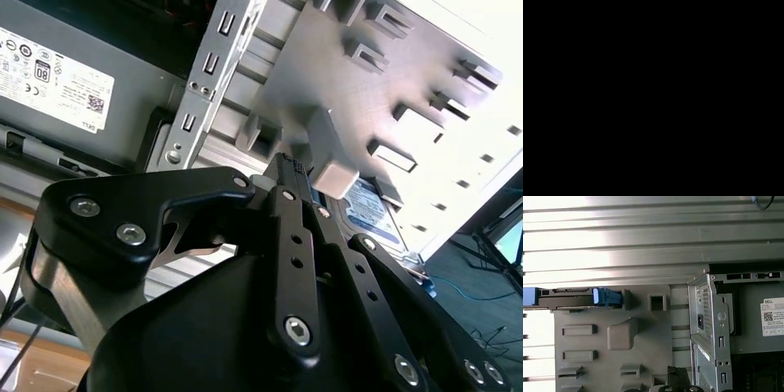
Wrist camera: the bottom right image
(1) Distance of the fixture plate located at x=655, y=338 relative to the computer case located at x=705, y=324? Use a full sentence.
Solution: The Euclidean distance from the computer case located at x=705, y=324 to the fixture plate located at x=655, y=338 measures 109mm.
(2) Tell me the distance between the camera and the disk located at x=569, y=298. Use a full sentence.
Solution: The estimated depth of the disk located at x=569, y=298 from the camera is 231mm.
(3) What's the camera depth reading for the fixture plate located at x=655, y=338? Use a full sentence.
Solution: The camera sees the fixture plate located at x=655, y=338 at a depth of 374mm.
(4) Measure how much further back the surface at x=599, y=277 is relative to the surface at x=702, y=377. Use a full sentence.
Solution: Compared with the surface at x=702, y=377, the surface at x=599, y=277 is farther from the lens by 113mm.
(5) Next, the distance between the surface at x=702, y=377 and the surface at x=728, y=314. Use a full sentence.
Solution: The direct distance between the surface at x=702, y=377 and the surface at x=728, y=314 works out to 119mm.
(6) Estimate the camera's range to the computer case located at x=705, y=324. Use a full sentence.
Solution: By my estimate, the computer case located at x=705, y=324 is 307mm from the camera.
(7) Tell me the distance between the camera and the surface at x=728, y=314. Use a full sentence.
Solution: The surface at x=728, y=314 lies at roughly 208mm from the camera.
